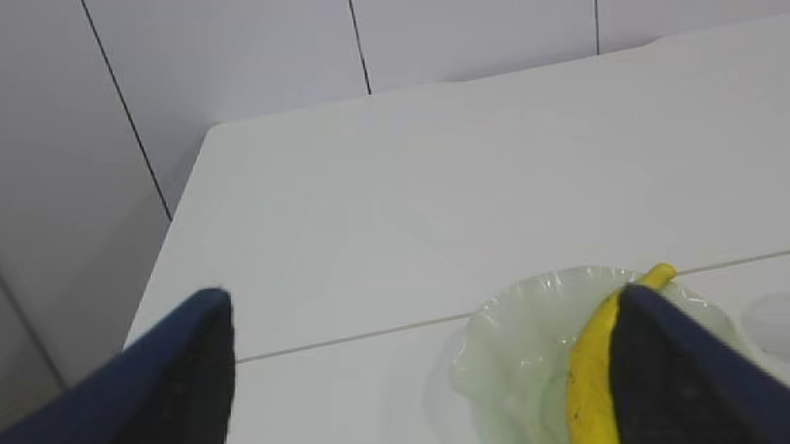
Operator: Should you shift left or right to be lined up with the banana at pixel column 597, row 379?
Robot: right
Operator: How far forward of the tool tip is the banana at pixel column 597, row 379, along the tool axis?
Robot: 317 millimetres
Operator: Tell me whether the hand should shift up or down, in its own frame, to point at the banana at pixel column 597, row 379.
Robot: down
